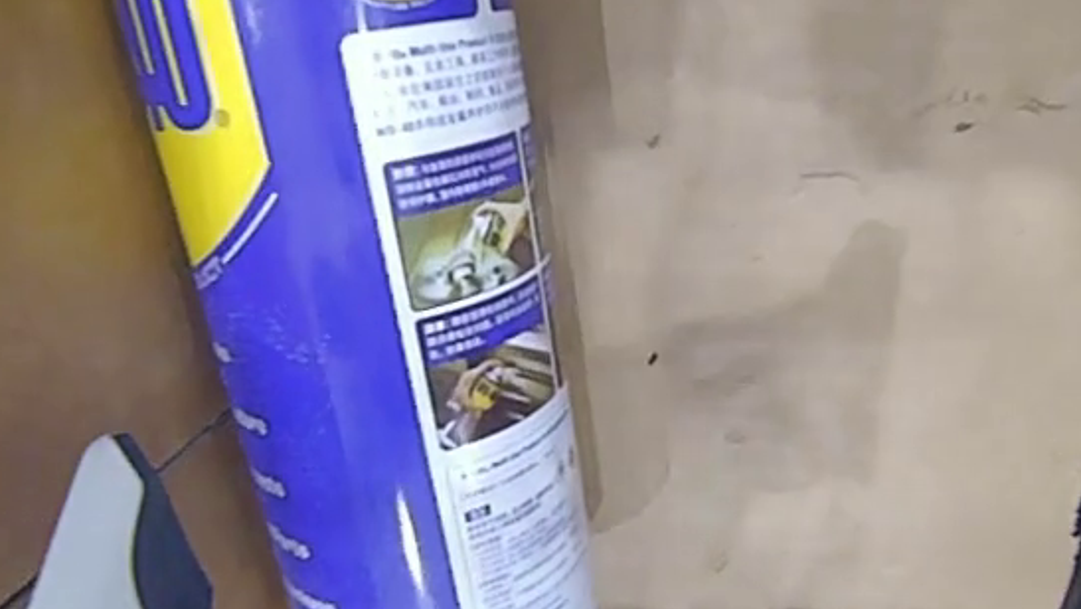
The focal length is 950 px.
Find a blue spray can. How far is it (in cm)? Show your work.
Position in the image: (354, 236)
Opposite edges: (169, 197), (529, 103)
Size in the image = √((529 - 169)² + (197 - 103)²) = 372 px
Physical size ≈ 5.8 cm
Depth = focal length · physical size / size in the image = 950 · 5.8 / 372 = 14.8 cm
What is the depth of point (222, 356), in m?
0.16
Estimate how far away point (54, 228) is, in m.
0.14
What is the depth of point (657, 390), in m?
0.22
